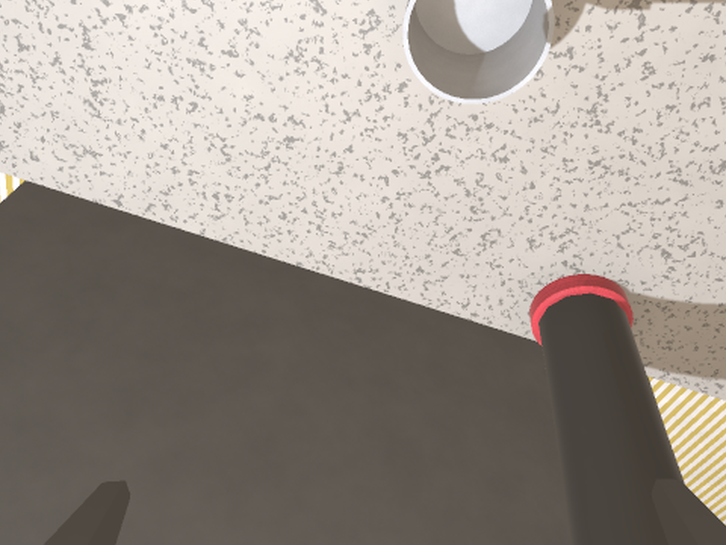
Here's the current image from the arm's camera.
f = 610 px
pixel (x=206, y=46) depth from viewpoint	45.2 cm.
estimated depth of the mug near (x=481, y=8)	40.9 cm.
depth at pixel (x=288, y=15)	43.1 cm.
